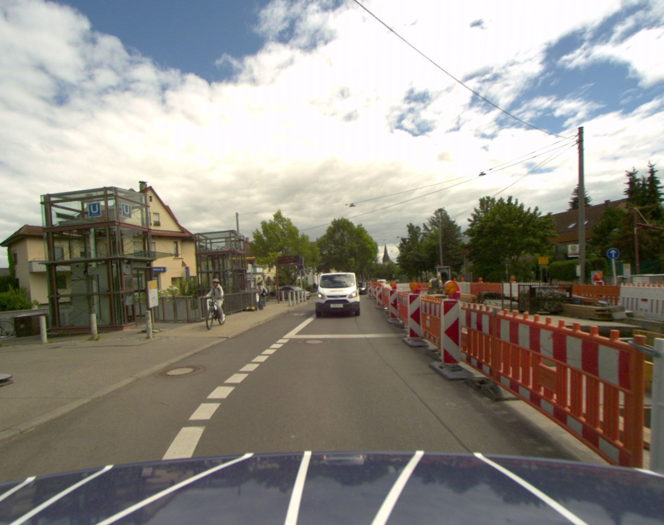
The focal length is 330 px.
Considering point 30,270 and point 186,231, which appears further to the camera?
point 186,231

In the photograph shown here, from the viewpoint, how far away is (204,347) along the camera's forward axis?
327 inches

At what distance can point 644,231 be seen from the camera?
23912 mm

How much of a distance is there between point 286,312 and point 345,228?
3290 centimetres

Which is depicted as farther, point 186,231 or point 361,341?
point 186,231

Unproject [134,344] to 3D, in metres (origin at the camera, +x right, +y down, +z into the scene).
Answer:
(-5.64, 2.32, 8.86)

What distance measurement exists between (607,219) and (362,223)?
29.8m

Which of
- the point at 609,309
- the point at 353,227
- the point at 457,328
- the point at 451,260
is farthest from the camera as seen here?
the point at 451,260

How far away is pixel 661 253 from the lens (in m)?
24.1

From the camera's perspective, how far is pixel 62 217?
1183 cm

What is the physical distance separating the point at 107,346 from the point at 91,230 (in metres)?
4.41

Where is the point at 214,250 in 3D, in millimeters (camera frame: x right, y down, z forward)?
(-8027, -808, 21907)

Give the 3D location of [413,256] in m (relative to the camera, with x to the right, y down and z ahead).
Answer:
(17.91, -1.12, 76.48)

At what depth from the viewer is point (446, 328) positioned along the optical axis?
5.33m

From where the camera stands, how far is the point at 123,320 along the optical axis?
420 inches

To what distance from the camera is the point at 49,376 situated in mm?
5863

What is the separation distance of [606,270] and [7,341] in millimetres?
34586

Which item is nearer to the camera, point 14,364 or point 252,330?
point 14,364

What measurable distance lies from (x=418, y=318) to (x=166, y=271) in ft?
98.9

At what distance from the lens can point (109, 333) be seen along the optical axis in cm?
1055

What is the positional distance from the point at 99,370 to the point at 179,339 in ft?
11.1

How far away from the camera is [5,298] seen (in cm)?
2408

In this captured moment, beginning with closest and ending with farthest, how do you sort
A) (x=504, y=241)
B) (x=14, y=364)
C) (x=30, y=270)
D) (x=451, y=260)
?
1. (x=14, y=364)
2. (x=30, y=270)
3. (x=504, y=241)
4. (x=451, y=260)
